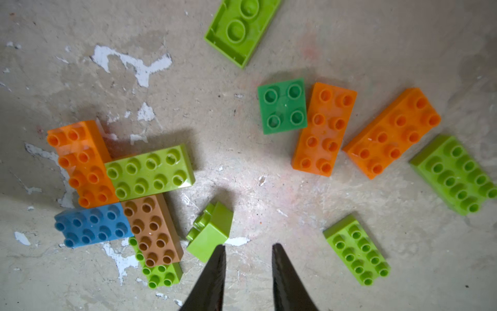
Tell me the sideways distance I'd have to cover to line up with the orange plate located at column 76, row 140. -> 5.1 in to the left.
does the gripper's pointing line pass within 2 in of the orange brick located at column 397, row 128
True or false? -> False.
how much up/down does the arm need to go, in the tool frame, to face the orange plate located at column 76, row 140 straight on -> 1.5 in up.
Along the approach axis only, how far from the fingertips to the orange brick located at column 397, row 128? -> About 2.5 in.
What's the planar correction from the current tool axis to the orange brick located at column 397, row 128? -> 4.4 in to the right / 1.8 in up.
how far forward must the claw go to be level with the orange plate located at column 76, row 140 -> About 2.3 in.
